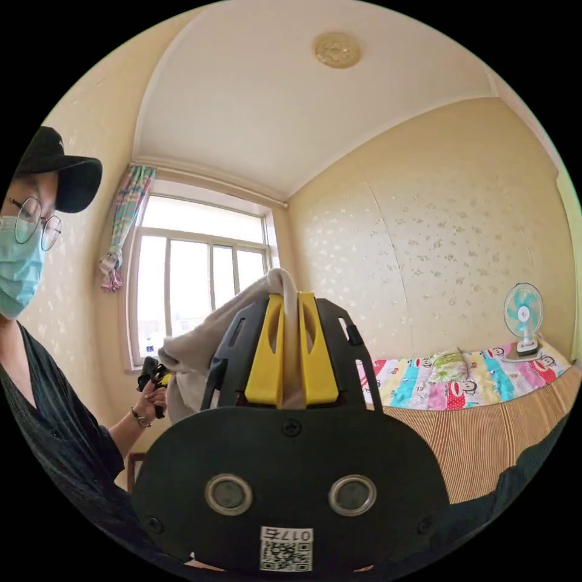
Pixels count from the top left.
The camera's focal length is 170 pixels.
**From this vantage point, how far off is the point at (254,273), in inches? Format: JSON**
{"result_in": 88.1}

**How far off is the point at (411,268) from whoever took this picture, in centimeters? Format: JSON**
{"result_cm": 131.2}

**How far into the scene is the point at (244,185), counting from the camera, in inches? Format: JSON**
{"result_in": 79.6}

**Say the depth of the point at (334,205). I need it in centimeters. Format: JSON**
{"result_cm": 189.7}

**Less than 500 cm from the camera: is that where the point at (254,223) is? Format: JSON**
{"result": true}

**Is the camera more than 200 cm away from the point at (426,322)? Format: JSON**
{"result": false}

